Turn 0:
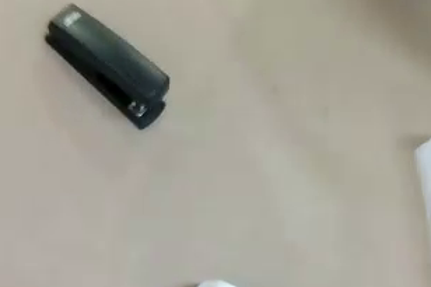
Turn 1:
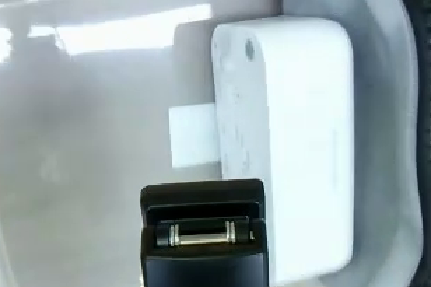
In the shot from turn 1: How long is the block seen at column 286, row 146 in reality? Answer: 13.2 centimeters
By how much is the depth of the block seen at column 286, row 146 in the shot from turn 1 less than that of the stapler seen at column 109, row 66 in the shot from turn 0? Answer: 16.1 centimeters
